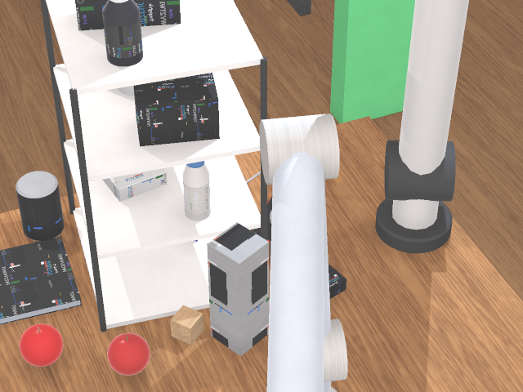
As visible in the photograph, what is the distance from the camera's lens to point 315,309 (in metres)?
1.484

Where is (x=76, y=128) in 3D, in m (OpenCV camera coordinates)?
(-0.265, -0.097, 1.713)

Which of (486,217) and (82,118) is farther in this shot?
(486,217)

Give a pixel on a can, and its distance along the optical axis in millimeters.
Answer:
(40, 205), 2098 millimeters

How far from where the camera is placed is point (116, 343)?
1888 mm

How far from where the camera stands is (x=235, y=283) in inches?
72.61

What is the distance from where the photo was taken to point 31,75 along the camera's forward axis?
12.878 ft

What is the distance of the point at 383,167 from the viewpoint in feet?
7.602

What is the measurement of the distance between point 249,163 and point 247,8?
2006mm

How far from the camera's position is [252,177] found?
7.505 feet

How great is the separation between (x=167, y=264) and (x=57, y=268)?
0.192 meters

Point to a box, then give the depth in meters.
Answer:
[177,110], 1.803 meters

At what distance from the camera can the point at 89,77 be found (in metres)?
1.698

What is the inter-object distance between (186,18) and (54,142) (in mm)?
1909

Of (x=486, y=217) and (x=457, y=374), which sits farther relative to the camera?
(x=486, y=217)

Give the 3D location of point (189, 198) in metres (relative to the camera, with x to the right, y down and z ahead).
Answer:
(-0.115, 0.003, 1.916)

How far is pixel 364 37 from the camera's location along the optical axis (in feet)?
11.538

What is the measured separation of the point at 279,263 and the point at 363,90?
2.182 meters

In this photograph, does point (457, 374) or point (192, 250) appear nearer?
point (457, 374)
